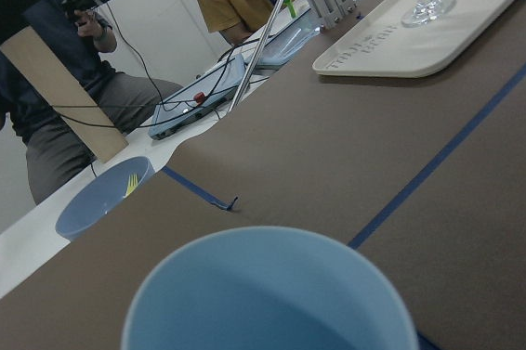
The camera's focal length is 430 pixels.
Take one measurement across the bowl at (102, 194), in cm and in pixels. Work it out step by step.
Physical size: about 19.3 cm
Edge pixels: (58, 231), (146, 157)
Apparent size = sqrt((146 - 58)^2 + (231 - 157)^2) = 115 px
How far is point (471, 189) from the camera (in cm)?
31.7
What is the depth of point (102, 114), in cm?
117.9
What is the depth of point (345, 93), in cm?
53.8
